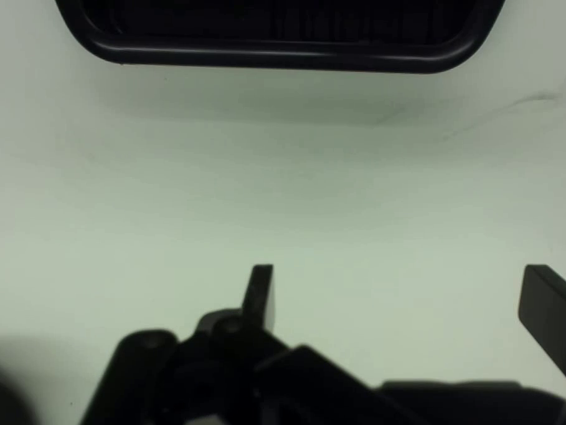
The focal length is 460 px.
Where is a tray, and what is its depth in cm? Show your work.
Position in the image: (279, 54)
Edge pixels: (73, 36), (487, 36)
Apparent size = 487 - 73 = 414 px
Physical size: about 22.9 cm
Depth = focal length * physical size / apparent size = 460 * 22.9 / 414 = 25.4 cm
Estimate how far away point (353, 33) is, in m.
0.274
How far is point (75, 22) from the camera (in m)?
0.254
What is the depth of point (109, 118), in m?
0.292
